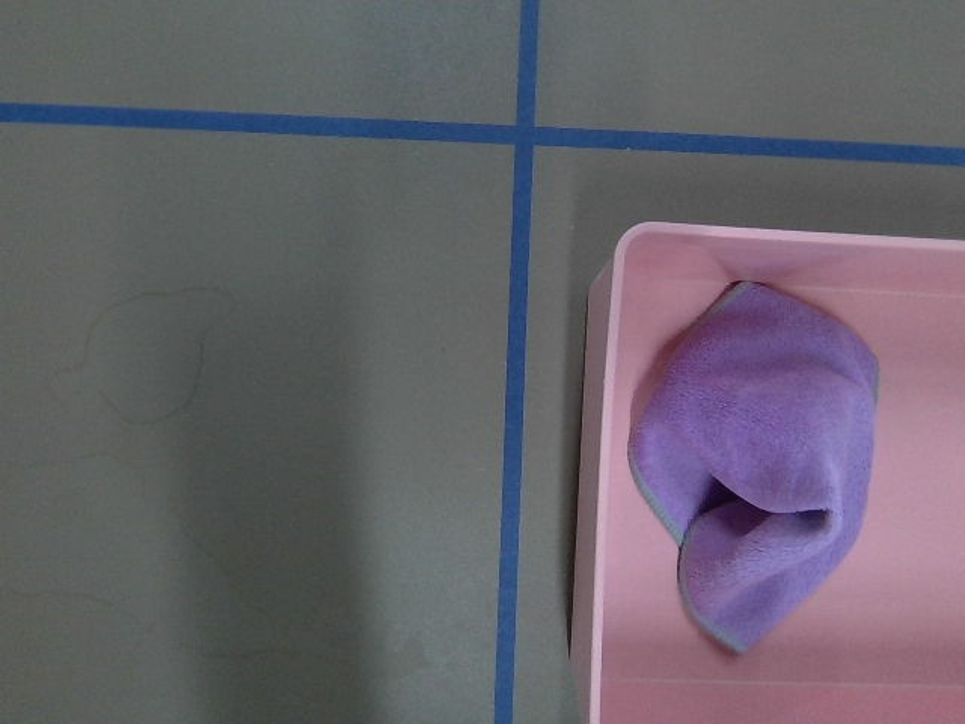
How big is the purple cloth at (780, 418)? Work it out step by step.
Real size ~ 16.4 cm
Opposite edges: (681, 590), (836, 322)
Size in pixels = sqrt((836 - 681)**2 + (590 - 322)**2) = 310 px
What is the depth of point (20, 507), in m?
0.373
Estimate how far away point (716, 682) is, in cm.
38.6
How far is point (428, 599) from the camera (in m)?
0.382
